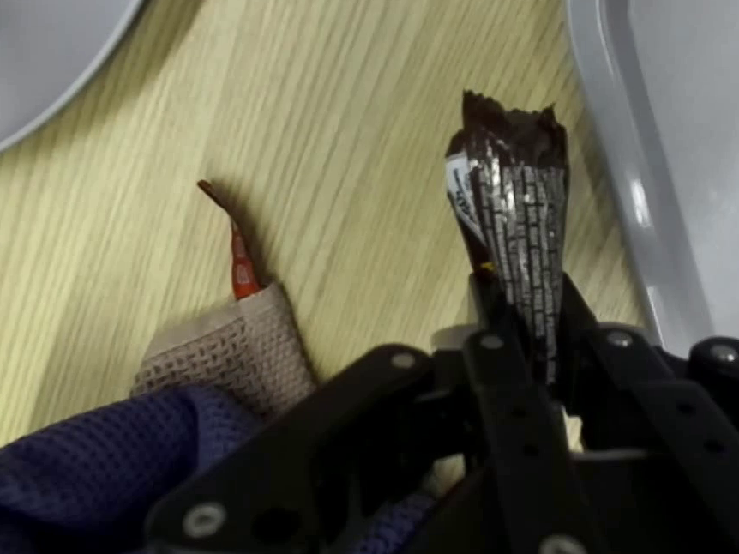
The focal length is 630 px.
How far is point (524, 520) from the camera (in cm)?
7.5
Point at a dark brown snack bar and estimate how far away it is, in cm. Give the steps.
Location: (506, 152)
Endpoints: (463, 234), (563, 240)
Size in pixels = √((563 − 463)² + (240 − 234)²) = 100 px
Real size ≈ 2.4 cm
Depth = focal length × real size / size in pixels = 630 × 2.4 / 100 = 15.1 cm
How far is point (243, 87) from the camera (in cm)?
21.0
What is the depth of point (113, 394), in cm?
23.9
